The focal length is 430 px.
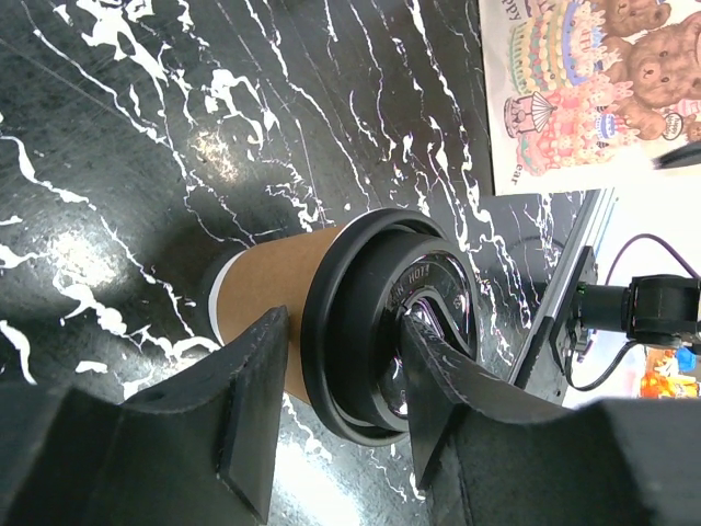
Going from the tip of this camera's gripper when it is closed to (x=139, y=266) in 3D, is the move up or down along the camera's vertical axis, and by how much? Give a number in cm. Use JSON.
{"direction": "up", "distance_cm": 1.9}

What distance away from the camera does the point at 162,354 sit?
19.3 centimetres

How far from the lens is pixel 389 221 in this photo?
152mm

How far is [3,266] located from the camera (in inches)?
5.93

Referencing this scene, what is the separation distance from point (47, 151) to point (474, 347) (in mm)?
182

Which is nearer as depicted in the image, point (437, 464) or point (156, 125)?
point (437, 464)

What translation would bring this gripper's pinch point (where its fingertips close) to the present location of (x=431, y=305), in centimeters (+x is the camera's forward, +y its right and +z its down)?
(0.9, 3.1, -0.5)

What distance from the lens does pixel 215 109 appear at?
0.207m

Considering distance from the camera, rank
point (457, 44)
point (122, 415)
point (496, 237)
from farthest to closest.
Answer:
point (496, 237) > point (457, 44) > point (122, 415)

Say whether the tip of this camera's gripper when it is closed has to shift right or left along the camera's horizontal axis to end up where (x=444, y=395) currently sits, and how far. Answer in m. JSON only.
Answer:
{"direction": "right", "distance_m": 0.020}

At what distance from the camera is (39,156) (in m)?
0.157

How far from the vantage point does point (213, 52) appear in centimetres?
20.6

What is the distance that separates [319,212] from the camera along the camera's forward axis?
0.849 feet

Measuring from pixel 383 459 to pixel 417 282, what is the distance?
0.693 ft

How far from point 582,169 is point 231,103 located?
0.996ft

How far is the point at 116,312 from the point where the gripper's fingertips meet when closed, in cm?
10.1

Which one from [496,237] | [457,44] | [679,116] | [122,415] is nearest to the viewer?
[122,415]

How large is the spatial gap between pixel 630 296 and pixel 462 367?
561mm

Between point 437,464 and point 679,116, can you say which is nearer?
point 437,464

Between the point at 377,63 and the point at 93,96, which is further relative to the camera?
the point at 377,63

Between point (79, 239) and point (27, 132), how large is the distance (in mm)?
42

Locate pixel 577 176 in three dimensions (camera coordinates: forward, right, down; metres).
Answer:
(0.375, 0.199, -0.080)

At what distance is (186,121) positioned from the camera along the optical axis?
19.8cm

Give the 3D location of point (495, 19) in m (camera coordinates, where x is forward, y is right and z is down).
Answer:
(0.384, 0.131, -0.225)

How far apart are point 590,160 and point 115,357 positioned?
37.8cm

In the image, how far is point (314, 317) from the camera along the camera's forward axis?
13.5 cm

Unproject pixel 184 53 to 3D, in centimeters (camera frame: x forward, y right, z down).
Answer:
(19.5, -7.7, -9.9)
